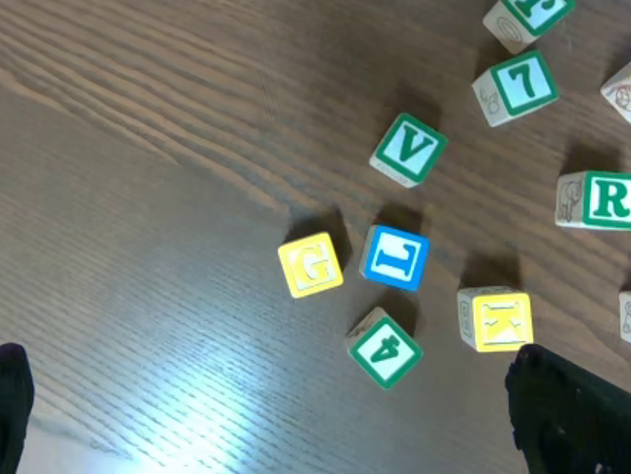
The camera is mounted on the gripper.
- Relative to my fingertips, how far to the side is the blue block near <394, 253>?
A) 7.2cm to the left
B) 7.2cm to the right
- B) 7.2cm to the right
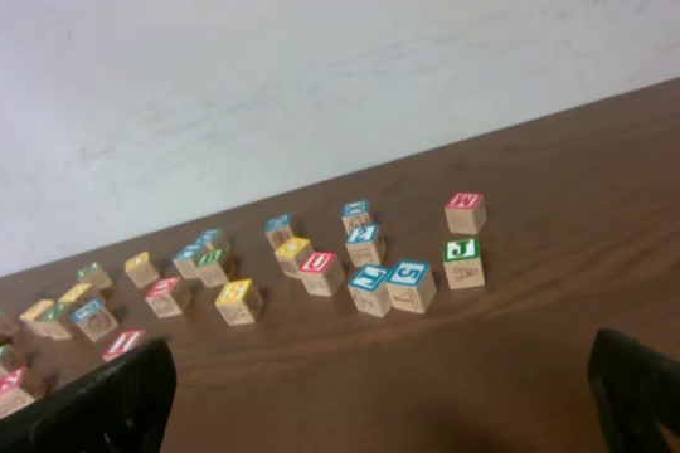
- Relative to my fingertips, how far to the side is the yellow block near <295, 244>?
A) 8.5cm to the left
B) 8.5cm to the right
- A) 8.5cm to the left
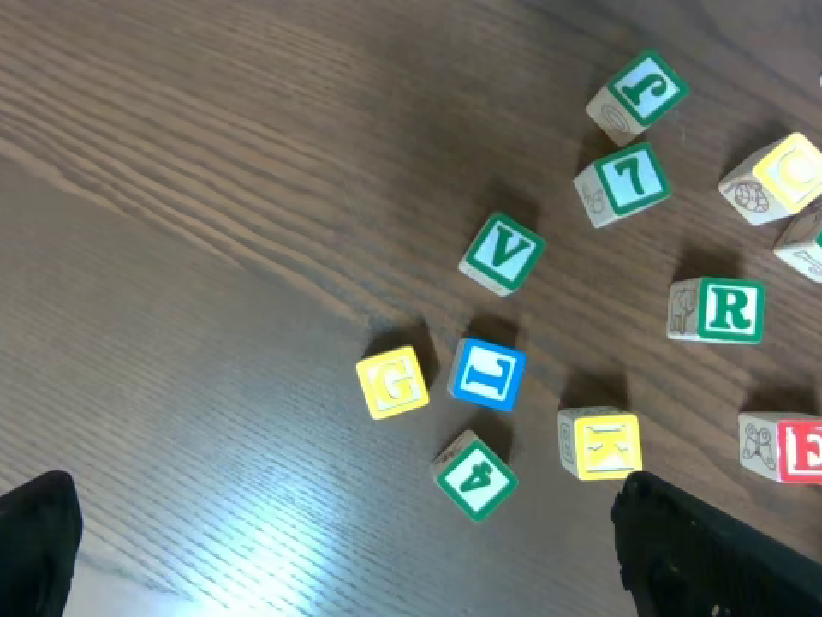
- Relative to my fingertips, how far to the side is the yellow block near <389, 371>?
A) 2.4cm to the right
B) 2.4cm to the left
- A) 2.4cm to the right
